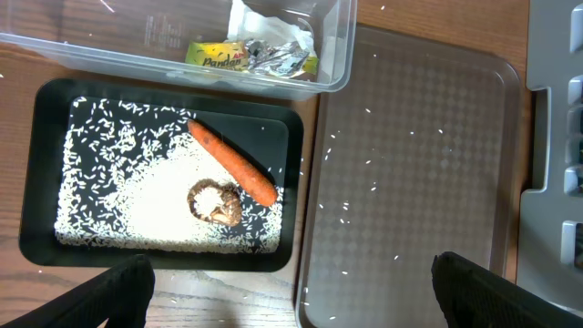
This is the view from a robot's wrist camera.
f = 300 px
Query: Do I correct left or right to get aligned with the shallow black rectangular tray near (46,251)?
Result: left
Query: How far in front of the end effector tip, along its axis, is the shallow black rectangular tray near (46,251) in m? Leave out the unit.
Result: 0.170
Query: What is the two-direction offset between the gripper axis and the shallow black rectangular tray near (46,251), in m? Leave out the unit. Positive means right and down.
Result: [-0.267, 0.152]
